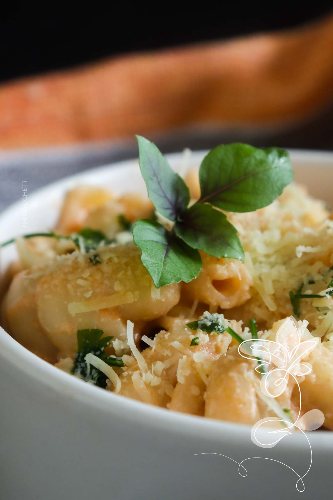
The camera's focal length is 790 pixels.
**Question:** the depth at the chopped parsley at (98,350)?
**Answer:** about 25.9 cm

**Question:** So how far away from us is the green basil leaf at (244,177) in this picture?
**Answer:** about 27.3 cm

**Question:** Which is closer to where the photo was taken from, the surface at (58,204) or the tube pasta at (220,283)?
**Answer:** the tube pasta at (220,283)

**Question:** I need the actual distance from the chopped parsley at (98,350) to the grated parmesan cheese at (104,370), not the on-screen one.
**Answer:** about 1.4 cm

**Question:** Is distance camera to the surface at (274,159) smaller than 13 cm?
**Answer:** no

**Question:** What's the distance from my viewpoint to the green herb garnish at (203,219)?
**Answer:** about 27.2 cm

**Question:** How far away from the viewer does the grated parmesan cheese at (104,370) sit?
**Answer:** about 24.7 cm

**Question:** Find the real distance, not the image one, between the green basil leaf at (244,177) and the tube pasta at (220,283).
**Answer:** about 3.8 cm

